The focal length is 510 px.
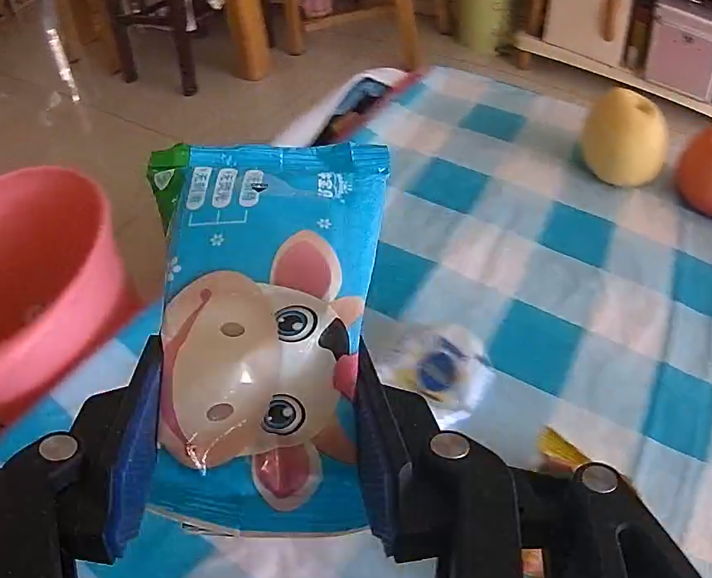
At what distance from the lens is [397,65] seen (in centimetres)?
147.6

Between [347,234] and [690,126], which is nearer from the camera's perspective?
[347,234]

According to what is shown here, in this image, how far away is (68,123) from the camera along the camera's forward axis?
1399mm

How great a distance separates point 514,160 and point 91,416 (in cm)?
41.1

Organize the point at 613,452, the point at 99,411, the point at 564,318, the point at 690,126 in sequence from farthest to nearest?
the point at 690,126 → the point at 564,318 → the point at 613,452 → the point at 99,411

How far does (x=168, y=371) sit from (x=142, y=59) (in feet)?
6.270

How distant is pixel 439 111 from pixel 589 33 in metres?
1.085

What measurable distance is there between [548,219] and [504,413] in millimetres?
169

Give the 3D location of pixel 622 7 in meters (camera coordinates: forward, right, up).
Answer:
(1.097, 0.766, 0.713)

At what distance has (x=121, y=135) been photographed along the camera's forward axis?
51.81 inches

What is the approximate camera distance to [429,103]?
48.5cm

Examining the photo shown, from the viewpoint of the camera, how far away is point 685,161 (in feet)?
1.190

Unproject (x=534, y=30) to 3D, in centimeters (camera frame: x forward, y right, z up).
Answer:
(132.9, 56.9, 74.3)

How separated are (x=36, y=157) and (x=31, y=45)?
1.281 m

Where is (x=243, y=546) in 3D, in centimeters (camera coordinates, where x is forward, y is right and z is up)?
(22.7, -5.0, -13.0)

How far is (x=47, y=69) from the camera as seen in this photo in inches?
68.31

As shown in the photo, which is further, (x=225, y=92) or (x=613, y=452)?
(x=225, y=92)

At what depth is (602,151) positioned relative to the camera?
37.3 centimetres

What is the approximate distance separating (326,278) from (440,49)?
1640 mm

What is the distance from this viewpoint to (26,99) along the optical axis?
5.101 ft

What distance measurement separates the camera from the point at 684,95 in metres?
1.122

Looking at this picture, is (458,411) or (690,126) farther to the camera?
(690,126)

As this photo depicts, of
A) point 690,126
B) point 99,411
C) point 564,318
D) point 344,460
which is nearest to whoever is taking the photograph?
point 99,411
